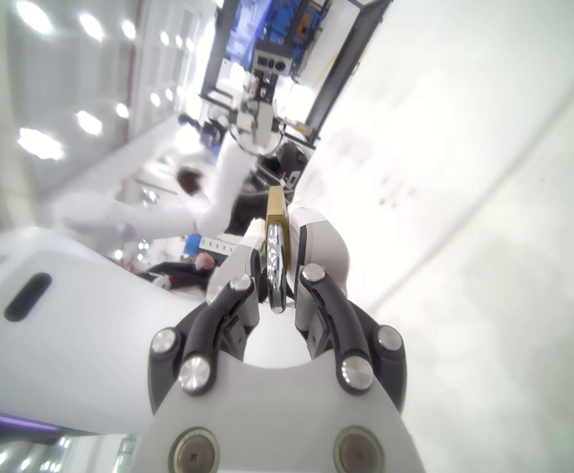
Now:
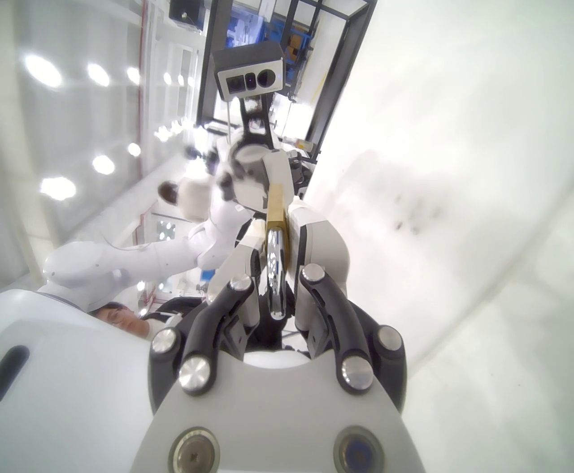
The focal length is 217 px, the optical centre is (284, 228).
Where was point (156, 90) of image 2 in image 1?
[152, 50]
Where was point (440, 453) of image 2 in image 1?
hidden
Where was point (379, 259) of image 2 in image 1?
[363, 228]
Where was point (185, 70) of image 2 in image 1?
[184, 31]
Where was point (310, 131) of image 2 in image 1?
[311, 116]
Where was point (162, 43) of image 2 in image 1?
[163, 1]
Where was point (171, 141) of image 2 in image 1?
[163, 106]
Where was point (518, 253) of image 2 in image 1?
[463, 221]
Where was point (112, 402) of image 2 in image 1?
[124, 329]
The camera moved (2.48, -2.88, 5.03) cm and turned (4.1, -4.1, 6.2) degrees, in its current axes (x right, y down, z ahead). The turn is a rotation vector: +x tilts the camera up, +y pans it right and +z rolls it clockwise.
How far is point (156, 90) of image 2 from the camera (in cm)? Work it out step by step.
Same point in image 1: (152, 50)
Lens distortion: too large to triangulate
Estimated depth ≈ 441.4 cm
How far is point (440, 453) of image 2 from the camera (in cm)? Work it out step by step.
Same point in image 1: hidden, so can't triangulate
Estimated depth ≈ 14.7 cm
